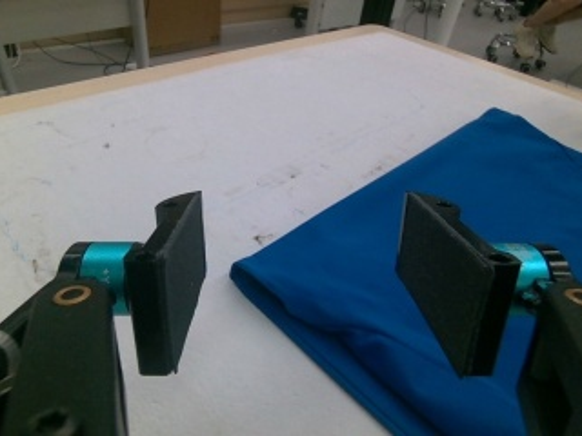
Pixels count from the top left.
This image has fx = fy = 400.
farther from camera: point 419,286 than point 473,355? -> yes
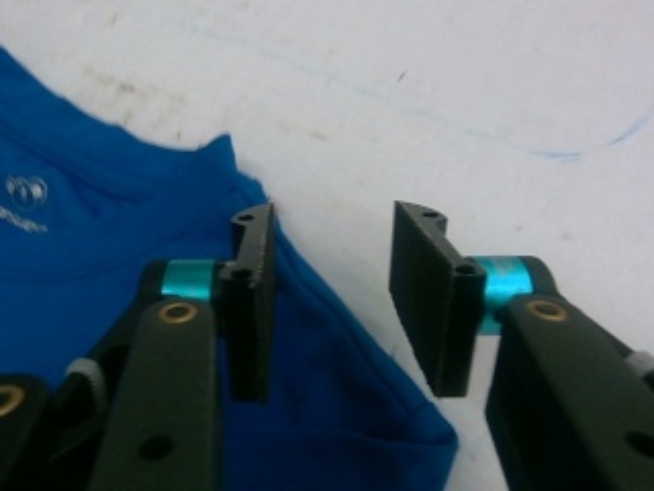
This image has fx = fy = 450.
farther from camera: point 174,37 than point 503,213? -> yes
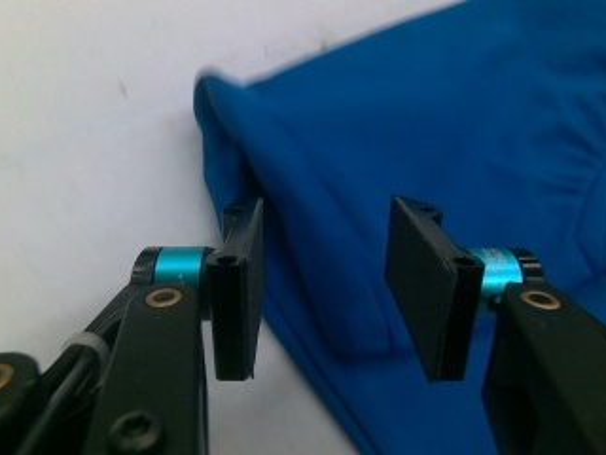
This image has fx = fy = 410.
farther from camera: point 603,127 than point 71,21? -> yes
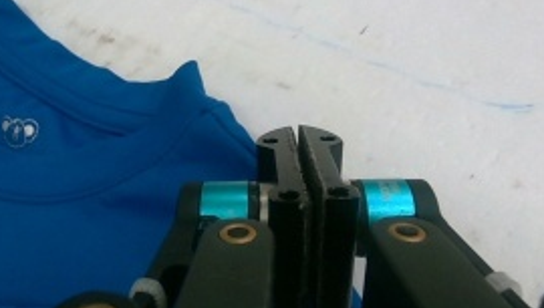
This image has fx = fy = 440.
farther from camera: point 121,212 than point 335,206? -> yes
